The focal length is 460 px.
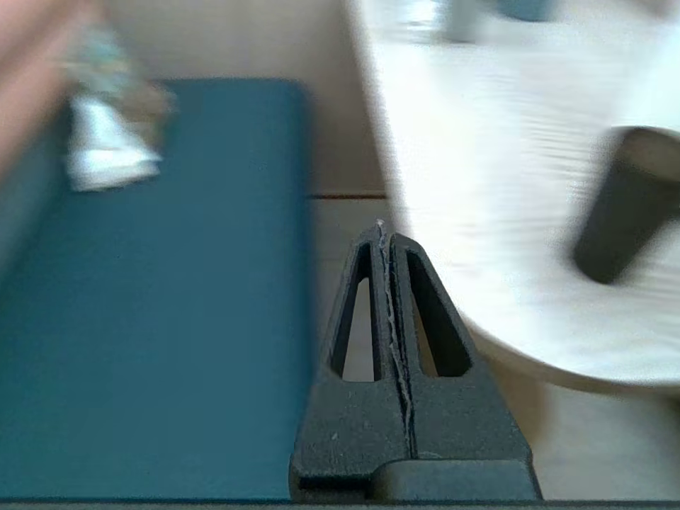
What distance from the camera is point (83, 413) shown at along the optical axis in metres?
0.636

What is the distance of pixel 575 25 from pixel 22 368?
1199 millimetres

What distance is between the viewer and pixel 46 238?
885mm

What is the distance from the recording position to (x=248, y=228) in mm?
935

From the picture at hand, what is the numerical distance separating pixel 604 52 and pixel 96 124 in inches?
41.15

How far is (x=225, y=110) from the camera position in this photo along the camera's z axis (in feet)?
4.203

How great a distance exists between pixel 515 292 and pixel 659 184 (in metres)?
0.136

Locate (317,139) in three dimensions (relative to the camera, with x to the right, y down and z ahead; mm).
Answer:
(-80, -413, 1654)

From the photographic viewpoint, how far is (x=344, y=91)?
154.2 cm

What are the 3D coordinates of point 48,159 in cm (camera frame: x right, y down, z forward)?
(-62.5, -20.6, 98.5)

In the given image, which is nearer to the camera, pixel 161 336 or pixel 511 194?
pixel 511 194

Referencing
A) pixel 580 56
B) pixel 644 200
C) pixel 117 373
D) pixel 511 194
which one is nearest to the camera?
pixel 644 200

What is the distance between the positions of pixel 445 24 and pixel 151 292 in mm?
698

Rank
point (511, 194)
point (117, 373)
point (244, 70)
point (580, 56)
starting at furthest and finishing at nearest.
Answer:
point (244, 70) > point (580, 56) > point (117, 373) > point (511, 194)

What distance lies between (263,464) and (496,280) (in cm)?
39.1

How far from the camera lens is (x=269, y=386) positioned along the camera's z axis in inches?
26.69

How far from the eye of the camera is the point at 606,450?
1.164 metres

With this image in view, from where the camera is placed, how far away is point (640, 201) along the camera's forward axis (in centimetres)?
34.7

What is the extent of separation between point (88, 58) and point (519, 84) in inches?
37.33

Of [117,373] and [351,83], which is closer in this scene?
[117,373]

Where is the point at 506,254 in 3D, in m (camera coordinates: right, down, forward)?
(0.159, -0.001, 0.441)

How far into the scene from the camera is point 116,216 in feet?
3.079

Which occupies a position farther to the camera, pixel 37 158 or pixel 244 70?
pixel 244 70
